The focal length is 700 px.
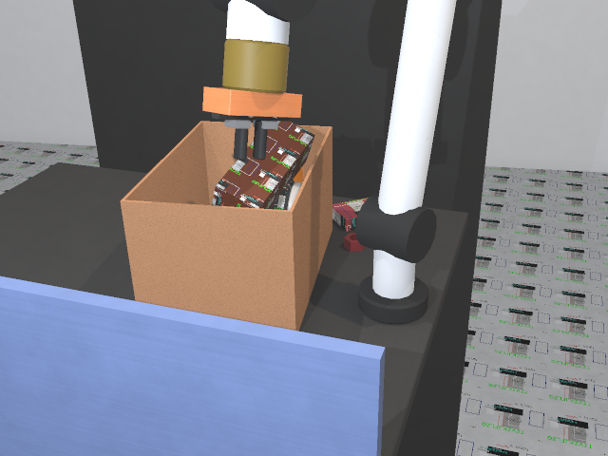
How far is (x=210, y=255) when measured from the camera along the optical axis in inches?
41.48

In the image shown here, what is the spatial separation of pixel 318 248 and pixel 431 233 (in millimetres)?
238

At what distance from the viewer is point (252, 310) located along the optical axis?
108.5 cm

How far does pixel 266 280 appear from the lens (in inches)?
41.56

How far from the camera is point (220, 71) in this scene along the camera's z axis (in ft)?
5.694

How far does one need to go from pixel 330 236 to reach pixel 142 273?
0.435 metres

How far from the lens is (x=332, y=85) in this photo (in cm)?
165.4

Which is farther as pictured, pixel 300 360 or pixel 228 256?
pixel 228 256

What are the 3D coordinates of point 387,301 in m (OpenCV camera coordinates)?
(0.133, 0.118, 1.121)

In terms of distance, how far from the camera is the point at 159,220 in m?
1.043

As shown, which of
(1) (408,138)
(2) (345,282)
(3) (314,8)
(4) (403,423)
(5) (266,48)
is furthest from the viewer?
(3) (314,8)

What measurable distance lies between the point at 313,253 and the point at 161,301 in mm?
267

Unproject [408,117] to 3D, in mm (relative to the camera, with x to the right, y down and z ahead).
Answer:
(153, -162, 1022)

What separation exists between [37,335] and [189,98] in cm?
111.0

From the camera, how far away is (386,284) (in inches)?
44.11

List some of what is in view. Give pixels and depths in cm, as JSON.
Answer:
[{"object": "nut", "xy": [352, 243], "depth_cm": 133.6}, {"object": "box", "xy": [267, 174], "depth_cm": 109.0}]

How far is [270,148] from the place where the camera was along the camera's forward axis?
112.4 centimetres

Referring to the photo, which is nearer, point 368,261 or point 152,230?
point 152,230
